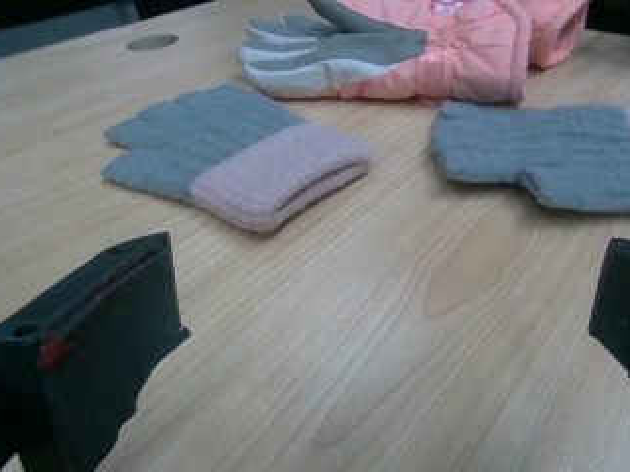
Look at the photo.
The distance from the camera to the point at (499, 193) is 202 millimeters.
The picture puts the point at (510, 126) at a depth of 230 millimeters.
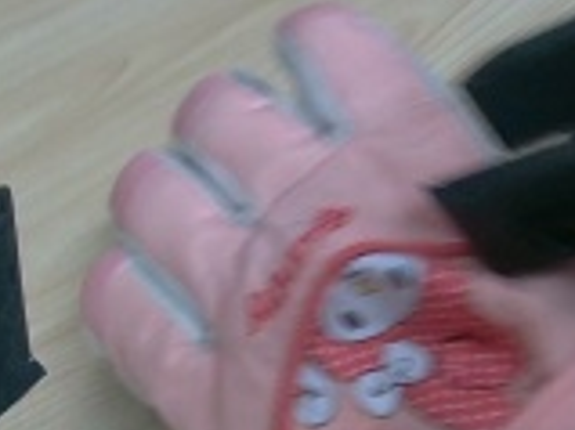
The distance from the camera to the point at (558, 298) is 146 millimeters.
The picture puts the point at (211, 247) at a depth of 186 millimeters.
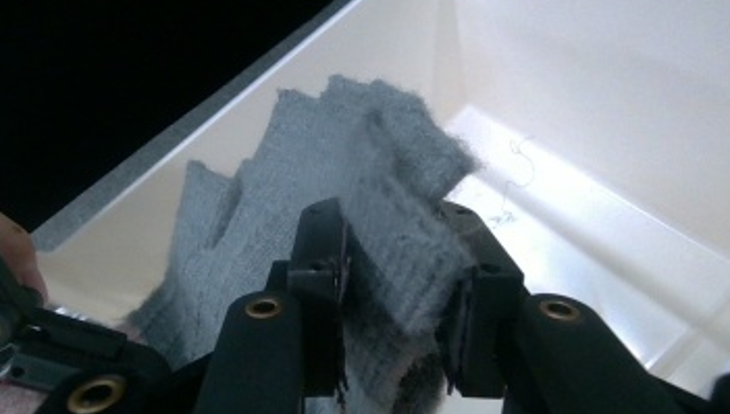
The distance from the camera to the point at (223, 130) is 228 millimeters.
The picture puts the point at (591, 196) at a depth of 292 millimeters.
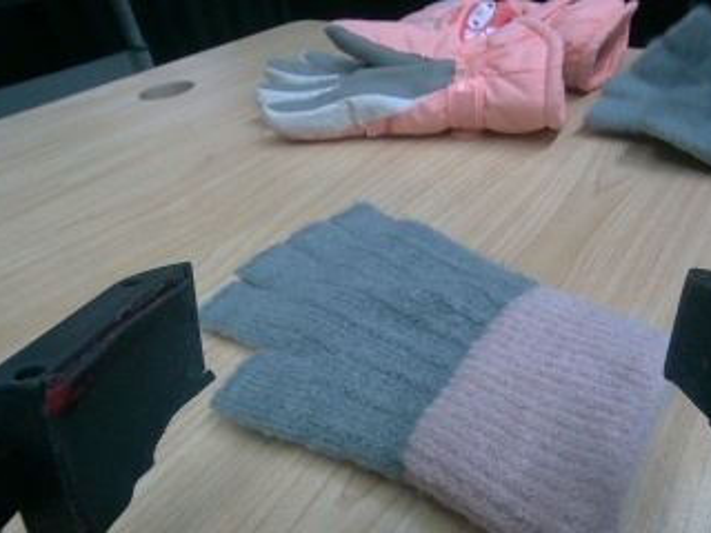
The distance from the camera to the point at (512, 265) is 195 millimeters.
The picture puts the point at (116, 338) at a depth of 67 millimeters.
